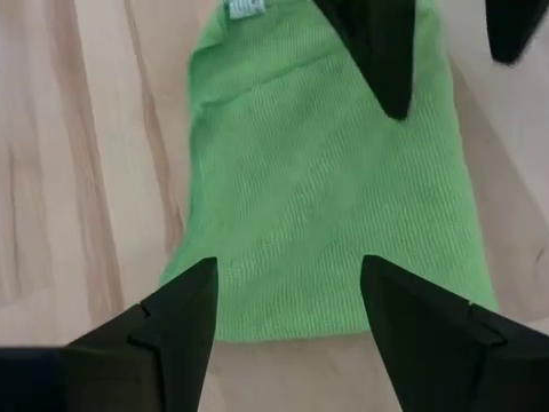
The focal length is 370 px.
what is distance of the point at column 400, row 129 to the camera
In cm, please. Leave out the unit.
21.4

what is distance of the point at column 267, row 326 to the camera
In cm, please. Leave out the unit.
19.7

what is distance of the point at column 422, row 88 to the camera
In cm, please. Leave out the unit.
21.5

